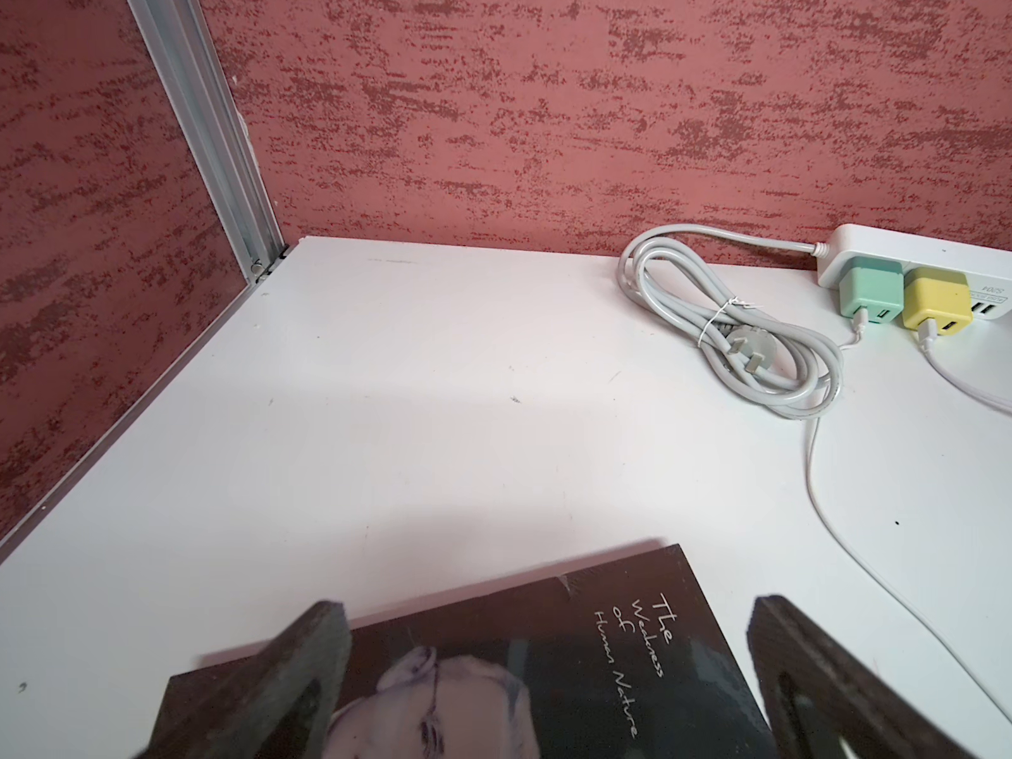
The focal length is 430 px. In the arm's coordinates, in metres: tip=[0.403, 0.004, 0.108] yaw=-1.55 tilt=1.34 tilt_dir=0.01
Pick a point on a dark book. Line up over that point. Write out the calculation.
Dark book: at (576, 665)
Spot straight below the gripper: (532, 726)
Error right in the image ≈ 0.016 m
Error up in the image ≈ 0.019 m
Image right, in the arm's axes = (cos(yaw), sin(yaw)) = (cos(-1.55), sin(-1.55)) = (0.021, -1.000)
Image up, in the arm's axes = (-sin(yaw), cos(yaw)) = (1.000, 0.021)
Move = error right × image right + error up × image up = 0.016 × (0.021, -1.000) + 0.019 × (1.000, 0.021) = (0.019, -0.016) m
Goal = tip + move = (0.403, 0.004) + (0.019, -0.016) = (0.422, -0.012) m
Distance to move = √(0.019² + (-0.016)²) = 0.025 m
Lined up already (within 0.02 m)? 0.025 ≥ 0.02, so no
